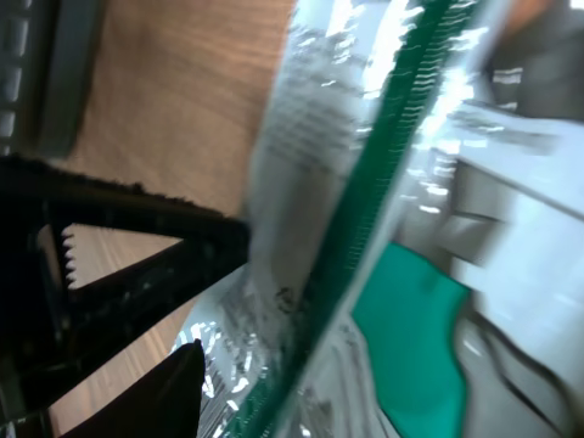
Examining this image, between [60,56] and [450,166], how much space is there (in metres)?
0.350

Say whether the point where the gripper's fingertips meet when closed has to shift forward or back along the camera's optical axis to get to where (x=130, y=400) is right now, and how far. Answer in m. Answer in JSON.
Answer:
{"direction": "back", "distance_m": 0.029}

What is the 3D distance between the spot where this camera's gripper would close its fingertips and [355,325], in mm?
19

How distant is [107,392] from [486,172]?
269mm

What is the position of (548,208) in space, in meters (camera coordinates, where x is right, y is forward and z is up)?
(0.052, 0.078, 0.002)

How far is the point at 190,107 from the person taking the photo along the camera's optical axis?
0.648ft

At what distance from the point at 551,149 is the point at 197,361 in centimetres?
9.0

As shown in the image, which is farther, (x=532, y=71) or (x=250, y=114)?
(x=250, y=114)

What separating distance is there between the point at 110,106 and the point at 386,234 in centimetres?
26.0

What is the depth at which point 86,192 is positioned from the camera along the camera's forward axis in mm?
104

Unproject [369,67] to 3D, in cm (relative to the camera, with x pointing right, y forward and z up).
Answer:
(2.2, 10.9, 4.2)

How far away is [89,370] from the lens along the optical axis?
0.358 ft

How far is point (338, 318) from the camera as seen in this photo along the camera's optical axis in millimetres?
111

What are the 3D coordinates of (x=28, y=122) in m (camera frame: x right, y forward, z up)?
(-0.220, 0.336, 0.081)

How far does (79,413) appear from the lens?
1.001ft

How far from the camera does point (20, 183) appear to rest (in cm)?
8.9

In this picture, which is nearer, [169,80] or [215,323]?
[215,323]

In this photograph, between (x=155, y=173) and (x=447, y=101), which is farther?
(x=155, y=173)

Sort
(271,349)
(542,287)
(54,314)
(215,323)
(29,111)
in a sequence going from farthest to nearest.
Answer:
(29,111), (215,323), (271,349), (54,314), (542,287)

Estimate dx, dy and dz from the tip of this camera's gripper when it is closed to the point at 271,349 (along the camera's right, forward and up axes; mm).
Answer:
(-10, 35, -8)

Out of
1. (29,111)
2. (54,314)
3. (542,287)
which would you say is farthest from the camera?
(29,111)

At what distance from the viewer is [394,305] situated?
99 millimetres

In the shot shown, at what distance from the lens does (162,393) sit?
7.0 centimetres

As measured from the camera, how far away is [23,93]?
0.324m

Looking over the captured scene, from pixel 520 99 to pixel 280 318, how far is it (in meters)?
0.091

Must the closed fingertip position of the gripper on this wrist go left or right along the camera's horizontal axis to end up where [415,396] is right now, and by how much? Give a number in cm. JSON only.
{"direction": "right", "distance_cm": 2.7}
